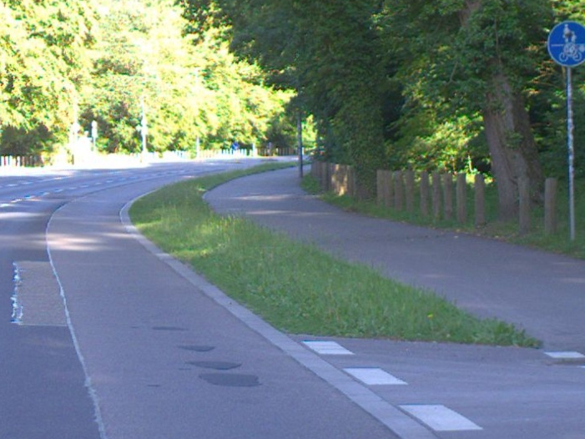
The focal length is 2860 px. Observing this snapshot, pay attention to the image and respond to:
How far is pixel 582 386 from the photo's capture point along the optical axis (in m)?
18.4

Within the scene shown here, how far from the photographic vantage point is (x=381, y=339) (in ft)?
75.1

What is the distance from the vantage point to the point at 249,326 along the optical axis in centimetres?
2503

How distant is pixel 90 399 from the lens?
17.3m

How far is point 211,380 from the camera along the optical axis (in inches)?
742

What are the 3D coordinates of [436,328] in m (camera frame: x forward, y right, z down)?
(23.08, 1.16, 0.87)

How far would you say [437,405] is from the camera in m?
16.9

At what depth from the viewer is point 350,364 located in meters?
20.1

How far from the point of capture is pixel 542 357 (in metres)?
21.1

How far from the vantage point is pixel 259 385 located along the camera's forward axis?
18447mm

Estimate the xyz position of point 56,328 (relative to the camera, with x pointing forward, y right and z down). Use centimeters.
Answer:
(2419, -200, 92)
